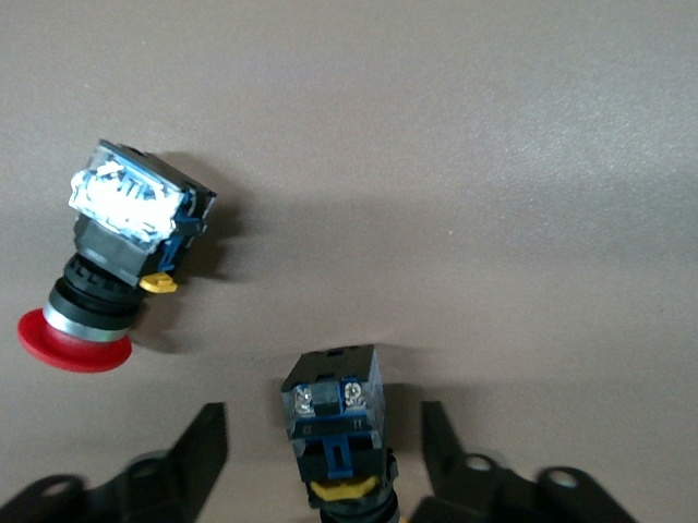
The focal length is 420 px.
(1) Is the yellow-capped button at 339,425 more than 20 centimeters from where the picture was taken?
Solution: No
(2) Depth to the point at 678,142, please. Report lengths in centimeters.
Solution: 14.3 centimeters
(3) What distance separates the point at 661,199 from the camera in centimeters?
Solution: 14.7 centimeters
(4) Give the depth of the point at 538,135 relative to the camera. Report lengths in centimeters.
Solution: 14.8 centimeters
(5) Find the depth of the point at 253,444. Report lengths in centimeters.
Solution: 17.9 centimeters
